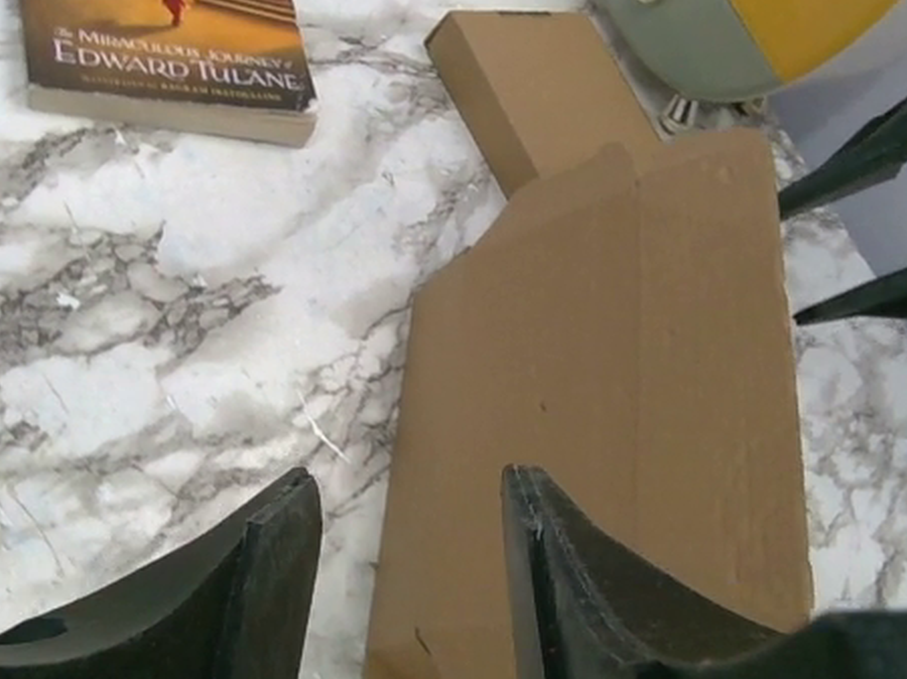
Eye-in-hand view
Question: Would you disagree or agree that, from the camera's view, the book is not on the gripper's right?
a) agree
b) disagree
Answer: a) agree

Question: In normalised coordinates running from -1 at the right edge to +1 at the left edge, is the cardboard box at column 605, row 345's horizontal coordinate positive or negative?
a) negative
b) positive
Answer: a) negative

